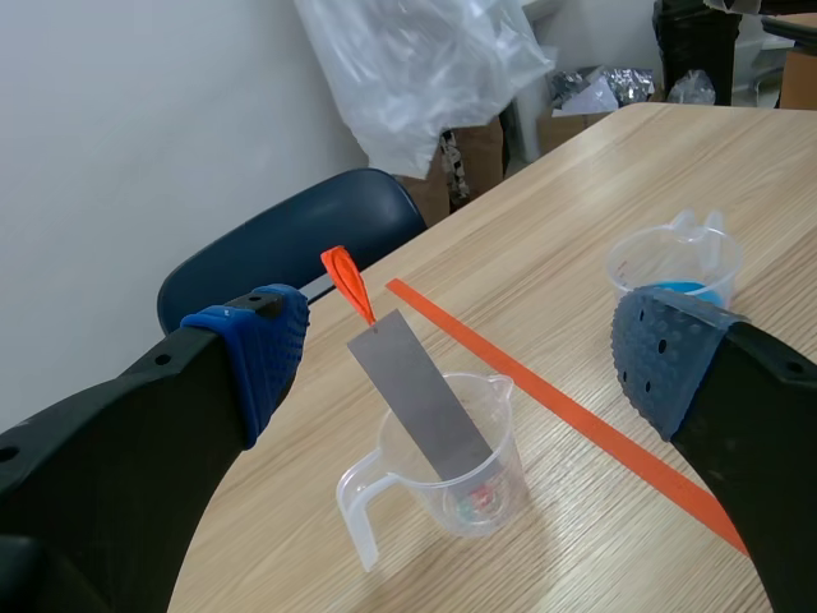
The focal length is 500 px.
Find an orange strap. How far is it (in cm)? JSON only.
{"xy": [338, 262], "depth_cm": 33.5}
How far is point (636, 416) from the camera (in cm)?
38.1
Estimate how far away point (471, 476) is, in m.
0.289
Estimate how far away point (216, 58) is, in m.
1.196
